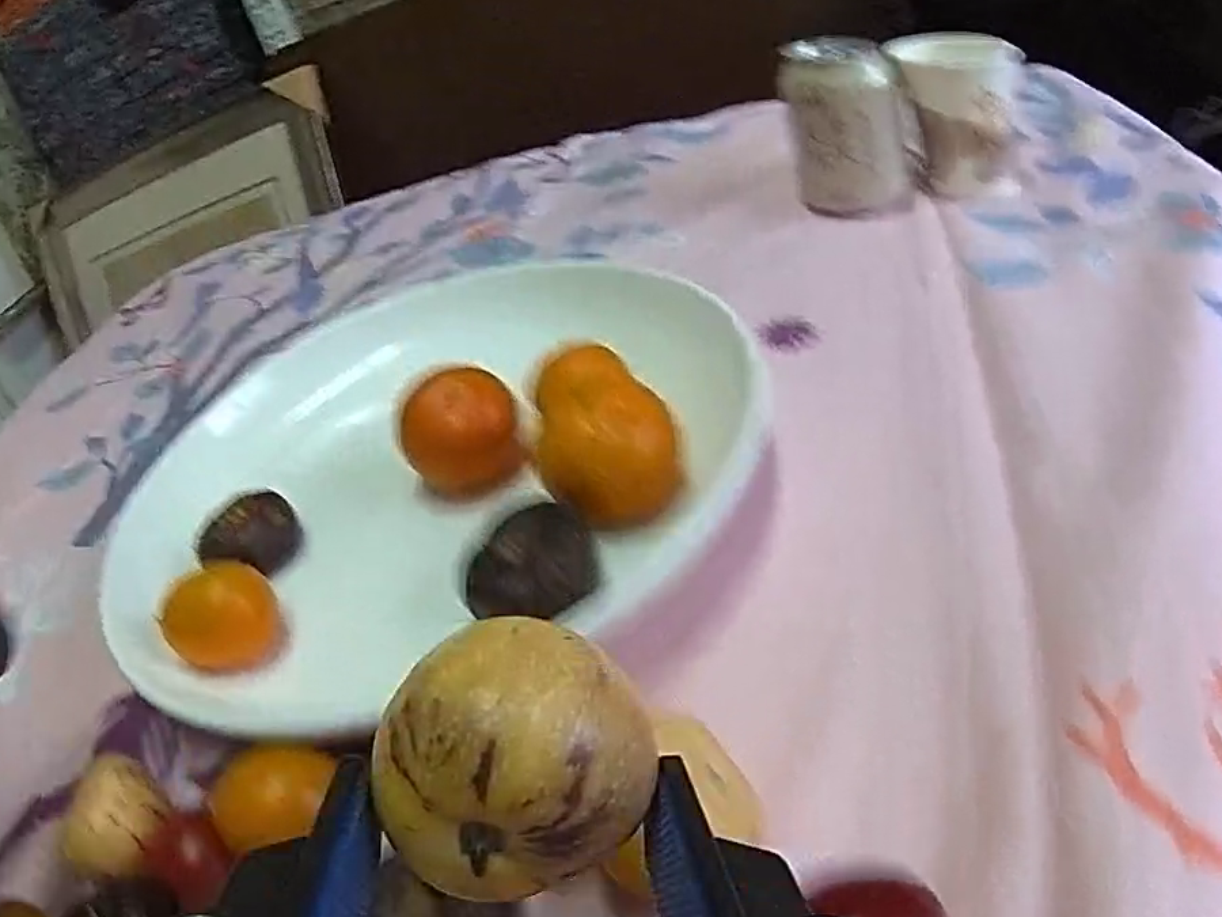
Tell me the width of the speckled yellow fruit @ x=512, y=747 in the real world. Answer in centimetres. 3.8cm.
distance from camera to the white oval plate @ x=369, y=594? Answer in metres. 0.285m.
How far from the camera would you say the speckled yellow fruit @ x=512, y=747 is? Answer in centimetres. 10.3cm.
